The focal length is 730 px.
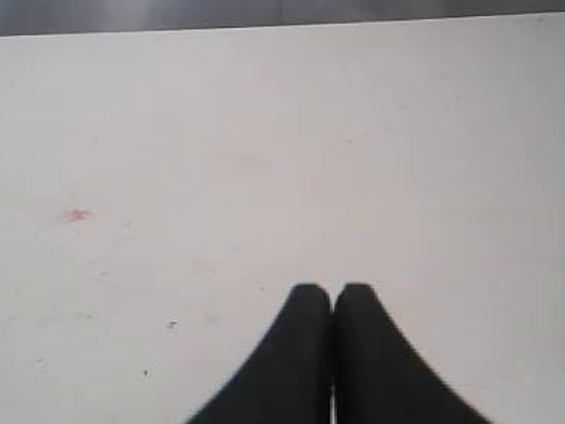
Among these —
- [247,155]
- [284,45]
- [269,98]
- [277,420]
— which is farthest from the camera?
[284,45]

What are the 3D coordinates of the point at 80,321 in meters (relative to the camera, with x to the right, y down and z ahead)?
(-0.105, 0.057, 0.394)

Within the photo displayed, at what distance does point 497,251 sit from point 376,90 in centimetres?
20.3

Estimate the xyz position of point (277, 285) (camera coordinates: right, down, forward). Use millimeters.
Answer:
(-3, 40, 399)

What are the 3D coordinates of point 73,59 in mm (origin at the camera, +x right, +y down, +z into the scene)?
(-186, -136, 655)

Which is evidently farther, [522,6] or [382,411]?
[522,6]

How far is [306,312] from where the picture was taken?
0.105 meters

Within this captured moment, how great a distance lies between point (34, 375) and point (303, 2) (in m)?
0.557

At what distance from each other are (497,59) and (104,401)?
16.07 inches

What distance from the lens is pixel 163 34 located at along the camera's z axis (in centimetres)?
68.3

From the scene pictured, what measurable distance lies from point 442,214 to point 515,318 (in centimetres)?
9.0

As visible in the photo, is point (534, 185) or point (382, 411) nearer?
point (382, 411)

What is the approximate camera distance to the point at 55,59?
0.659 meters

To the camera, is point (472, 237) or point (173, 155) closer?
point (472, 237)

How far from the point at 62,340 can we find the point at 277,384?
0.321 m

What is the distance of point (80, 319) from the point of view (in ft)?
1.292

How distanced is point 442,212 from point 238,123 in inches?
7.07

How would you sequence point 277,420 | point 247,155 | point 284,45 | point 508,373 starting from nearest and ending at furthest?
1. point 277,420
2. point 508,373
3. point 247,155
4. point 284,45

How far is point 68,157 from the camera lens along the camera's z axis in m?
0.525

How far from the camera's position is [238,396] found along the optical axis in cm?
8.3

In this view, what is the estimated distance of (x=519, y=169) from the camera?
46.2 cm

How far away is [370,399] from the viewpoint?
3.22 inches

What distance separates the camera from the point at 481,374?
0.339 metres
